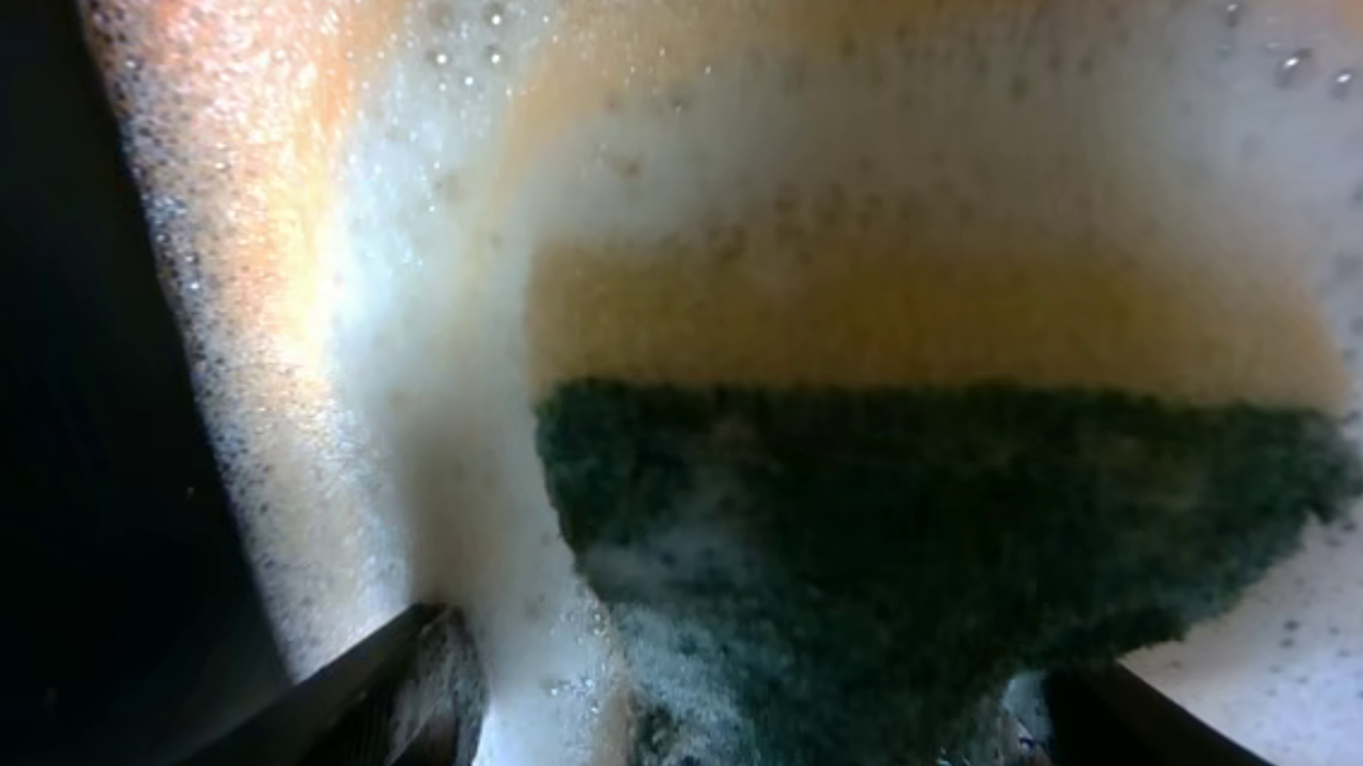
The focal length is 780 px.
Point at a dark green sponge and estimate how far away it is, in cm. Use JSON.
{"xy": [925, 539], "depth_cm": 7.3}
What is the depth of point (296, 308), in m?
0.070
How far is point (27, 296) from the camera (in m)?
0.064
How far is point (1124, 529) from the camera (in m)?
0.073
